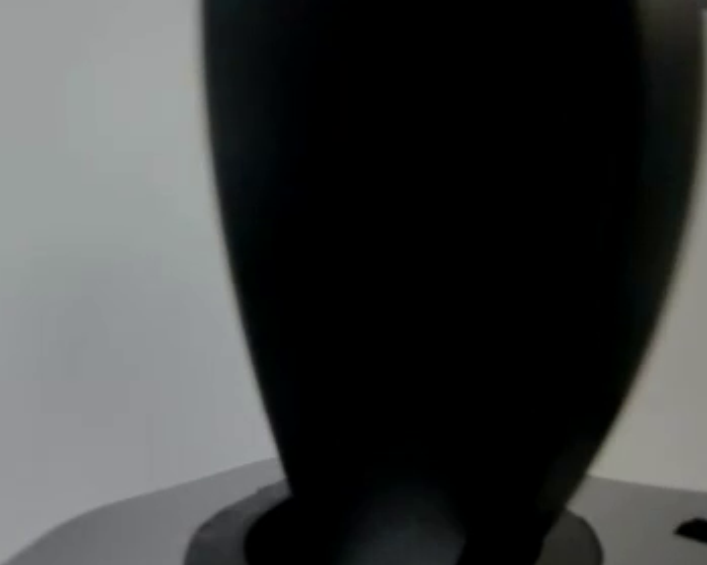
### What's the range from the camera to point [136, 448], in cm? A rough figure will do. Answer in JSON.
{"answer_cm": 26}

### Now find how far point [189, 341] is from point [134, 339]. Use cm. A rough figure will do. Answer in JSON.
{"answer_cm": 5}

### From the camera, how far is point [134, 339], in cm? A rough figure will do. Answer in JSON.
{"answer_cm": 26}

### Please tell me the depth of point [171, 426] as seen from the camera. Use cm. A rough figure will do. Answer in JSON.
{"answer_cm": 27}

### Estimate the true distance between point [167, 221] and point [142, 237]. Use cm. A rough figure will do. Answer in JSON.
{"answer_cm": 3}

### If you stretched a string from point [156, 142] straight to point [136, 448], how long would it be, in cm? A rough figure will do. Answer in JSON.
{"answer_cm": 31}

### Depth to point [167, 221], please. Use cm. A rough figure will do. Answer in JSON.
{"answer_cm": 28}

